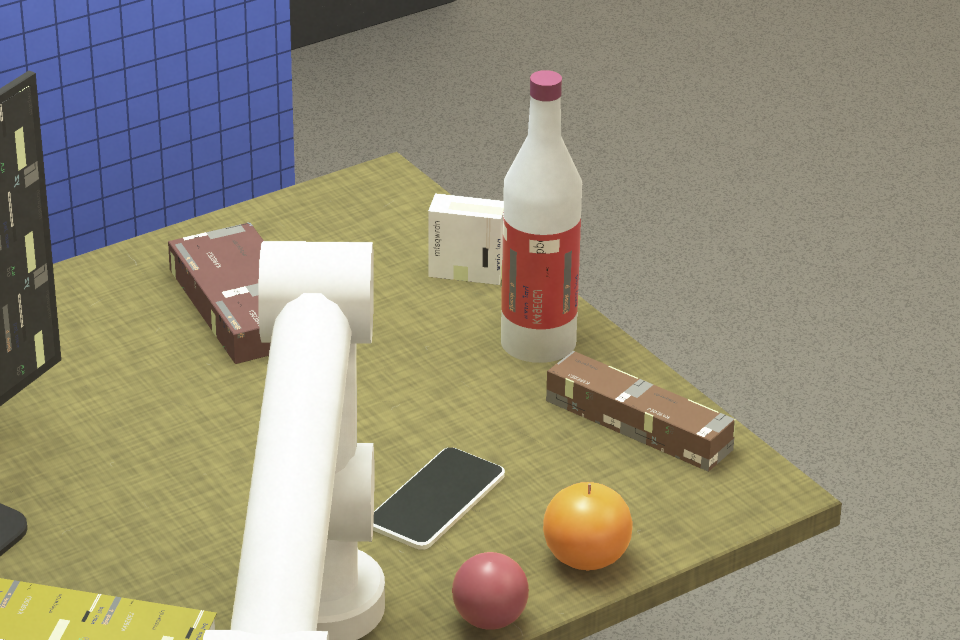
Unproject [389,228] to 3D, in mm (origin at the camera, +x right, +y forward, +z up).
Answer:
(-97, 2918, 98)

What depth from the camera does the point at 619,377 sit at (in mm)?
2629

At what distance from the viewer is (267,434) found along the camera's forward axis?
6.990 ft

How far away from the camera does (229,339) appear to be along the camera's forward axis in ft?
8.861

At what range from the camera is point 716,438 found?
255.4cm

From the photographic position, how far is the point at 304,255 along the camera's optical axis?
2221 millimetres

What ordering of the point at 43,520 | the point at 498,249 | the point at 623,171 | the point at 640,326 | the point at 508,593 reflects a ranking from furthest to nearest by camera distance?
the point at 623,171 → the point at 640,326 → the point at 498,249 → the point at 43,520 → the point at 508,593

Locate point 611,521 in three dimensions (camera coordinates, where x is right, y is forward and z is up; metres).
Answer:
(0.116, 2.403, -0.177)

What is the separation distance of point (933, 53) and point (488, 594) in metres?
2.461

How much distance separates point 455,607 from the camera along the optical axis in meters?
2.398

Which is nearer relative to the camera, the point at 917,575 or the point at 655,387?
the point at 655,387

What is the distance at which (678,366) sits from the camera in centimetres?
380.2

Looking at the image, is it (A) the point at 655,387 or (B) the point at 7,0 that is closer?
(A) the point at 655,387

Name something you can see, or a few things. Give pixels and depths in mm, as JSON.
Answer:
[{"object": "phone", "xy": [436, 498], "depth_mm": 2514}, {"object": "bottle", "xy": [541, 235], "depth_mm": 2629}]

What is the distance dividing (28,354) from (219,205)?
30.34 inches

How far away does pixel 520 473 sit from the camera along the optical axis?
8.403 ft

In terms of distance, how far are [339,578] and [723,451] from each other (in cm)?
43.5

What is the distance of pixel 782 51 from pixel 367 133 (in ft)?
2.440
